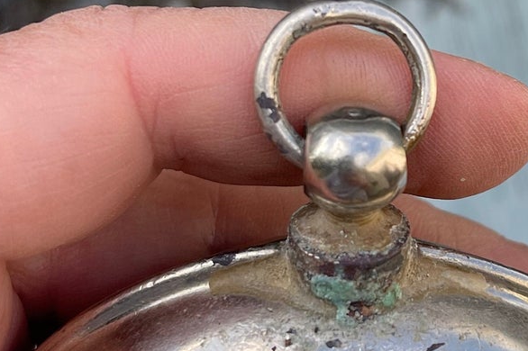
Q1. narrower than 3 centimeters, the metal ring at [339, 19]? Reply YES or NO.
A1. YES

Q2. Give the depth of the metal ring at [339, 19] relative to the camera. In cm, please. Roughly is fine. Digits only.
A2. 16

